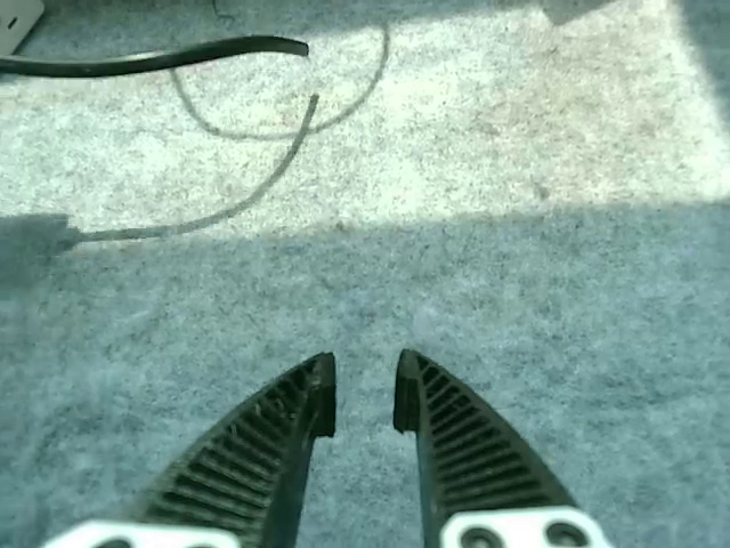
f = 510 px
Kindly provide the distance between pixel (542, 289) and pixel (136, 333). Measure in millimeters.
Straight line: 142 millimeters.

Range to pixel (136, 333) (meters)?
0.182 meters.

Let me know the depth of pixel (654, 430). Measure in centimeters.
Roughly 15.4 centimeters from the viewpoint.

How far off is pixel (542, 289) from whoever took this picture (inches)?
Approximately 6.9 inches.

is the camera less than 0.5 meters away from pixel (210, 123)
Yes

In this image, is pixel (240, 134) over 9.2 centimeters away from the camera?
Yes

